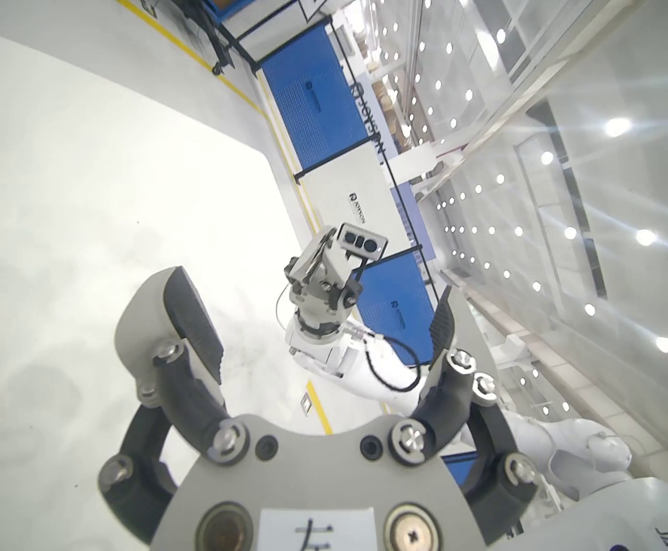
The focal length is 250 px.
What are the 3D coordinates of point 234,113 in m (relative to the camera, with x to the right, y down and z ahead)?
(-0.815, -1.461, 2.192)

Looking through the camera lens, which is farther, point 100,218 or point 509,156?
point 509,156

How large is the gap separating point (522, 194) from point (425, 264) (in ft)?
11.656

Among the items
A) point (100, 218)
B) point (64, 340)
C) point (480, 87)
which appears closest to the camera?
point (64, 340)

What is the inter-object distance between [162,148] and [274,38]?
11.658 ft

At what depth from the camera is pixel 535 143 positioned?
13.715 feet

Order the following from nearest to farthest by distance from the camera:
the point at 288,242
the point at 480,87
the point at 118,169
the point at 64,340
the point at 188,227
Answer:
the point at 64,340
the point at 118,169
the point at 188,227
the point at 288,242
the point at 480,87

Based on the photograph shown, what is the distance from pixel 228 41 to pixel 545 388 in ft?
25.808

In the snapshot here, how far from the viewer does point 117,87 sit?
1.033ft

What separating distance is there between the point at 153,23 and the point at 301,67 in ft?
6.084

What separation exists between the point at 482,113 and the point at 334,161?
3.807 m

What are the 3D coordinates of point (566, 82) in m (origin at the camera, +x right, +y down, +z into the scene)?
(3.606, -2.883, 3.292)

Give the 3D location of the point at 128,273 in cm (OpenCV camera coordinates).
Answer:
(-21.8, -0.3, 26.9)

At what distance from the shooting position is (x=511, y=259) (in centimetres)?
560.3

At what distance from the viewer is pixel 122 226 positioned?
276 millimetres

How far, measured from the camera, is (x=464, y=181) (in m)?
6.110

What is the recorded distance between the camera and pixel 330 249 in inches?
8.93

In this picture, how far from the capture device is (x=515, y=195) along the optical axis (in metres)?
4.973

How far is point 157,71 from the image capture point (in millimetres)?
1413

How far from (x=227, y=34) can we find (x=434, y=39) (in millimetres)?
4771

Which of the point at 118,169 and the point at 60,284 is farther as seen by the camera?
the point at 118,169

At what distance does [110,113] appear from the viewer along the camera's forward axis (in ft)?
0.970

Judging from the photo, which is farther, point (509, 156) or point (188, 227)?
point (509, 156)
